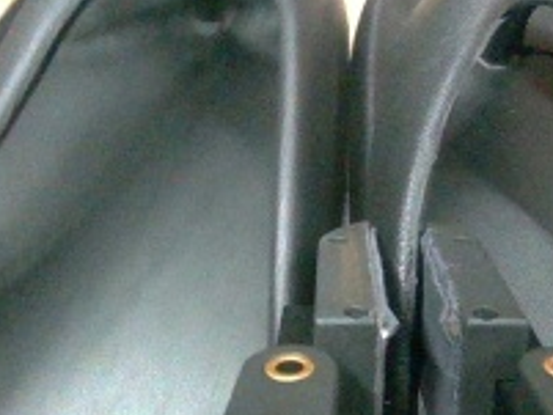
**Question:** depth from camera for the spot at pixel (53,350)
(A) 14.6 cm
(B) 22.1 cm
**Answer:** A

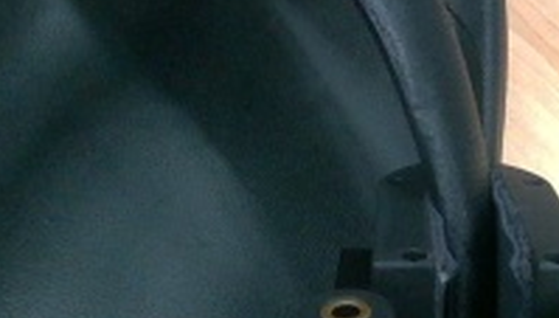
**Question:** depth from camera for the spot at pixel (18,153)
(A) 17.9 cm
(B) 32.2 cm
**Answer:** A

